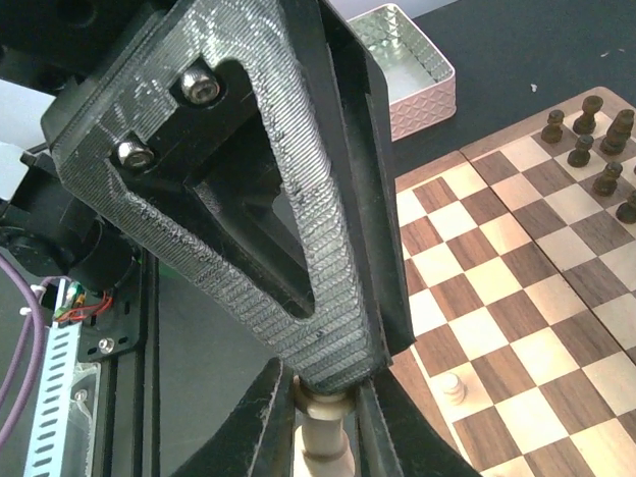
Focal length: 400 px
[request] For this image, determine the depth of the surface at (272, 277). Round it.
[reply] approx. 0.09 m
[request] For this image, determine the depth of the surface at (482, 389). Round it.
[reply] approx. 0.26 m
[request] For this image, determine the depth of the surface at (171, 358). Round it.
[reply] approx. 0.37 m
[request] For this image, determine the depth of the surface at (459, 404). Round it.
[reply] approx. 0.26 m
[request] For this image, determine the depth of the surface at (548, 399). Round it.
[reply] approx. 0.25 m
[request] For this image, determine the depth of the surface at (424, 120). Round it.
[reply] approx. 0.42 m
